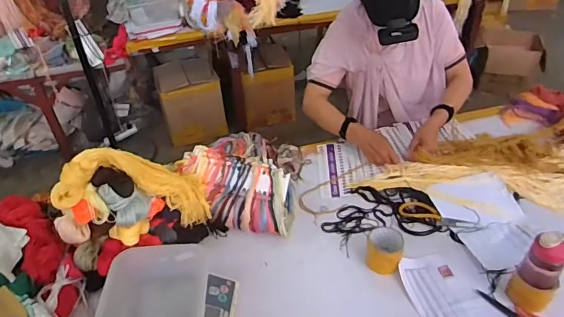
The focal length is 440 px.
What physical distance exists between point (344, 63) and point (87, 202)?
861 mm

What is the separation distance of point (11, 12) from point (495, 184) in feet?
7.573

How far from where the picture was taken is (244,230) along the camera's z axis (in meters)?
1.125

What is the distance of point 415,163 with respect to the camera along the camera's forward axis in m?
1.320

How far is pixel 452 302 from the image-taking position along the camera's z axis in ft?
3.239

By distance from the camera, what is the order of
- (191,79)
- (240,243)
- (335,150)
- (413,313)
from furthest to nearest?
1. (191,79)
2. (335,150)
3. (240,243)
4. (413,313)

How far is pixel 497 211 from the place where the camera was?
47.04 inches

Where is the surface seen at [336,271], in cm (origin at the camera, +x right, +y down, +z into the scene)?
(13.2, 27.3, 105.9)

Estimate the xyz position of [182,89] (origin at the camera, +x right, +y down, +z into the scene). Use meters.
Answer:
(-0.540, -0.372, 2.376)

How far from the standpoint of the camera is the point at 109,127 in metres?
2.405

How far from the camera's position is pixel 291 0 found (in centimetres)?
243.9

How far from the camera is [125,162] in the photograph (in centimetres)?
95.6

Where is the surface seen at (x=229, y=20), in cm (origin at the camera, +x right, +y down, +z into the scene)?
(-25.7, -67.1, 215.8)

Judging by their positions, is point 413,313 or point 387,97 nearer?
point 413,313

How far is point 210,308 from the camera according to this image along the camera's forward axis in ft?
3.045

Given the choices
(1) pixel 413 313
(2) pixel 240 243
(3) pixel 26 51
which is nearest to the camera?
(1) pixel 413 313

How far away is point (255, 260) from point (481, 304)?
1.696 feet

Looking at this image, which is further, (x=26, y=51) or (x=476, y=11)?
(x=476, y=11)

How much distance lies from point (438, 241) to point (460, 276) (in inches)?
4.12

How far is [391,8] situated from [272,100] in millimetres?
1414

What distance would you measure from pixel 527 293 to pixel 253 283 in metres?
0.605

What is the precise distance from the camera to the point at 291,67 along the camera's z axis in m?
2.494

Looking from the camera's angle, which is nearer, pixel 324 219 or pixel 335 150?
pixel 324 219
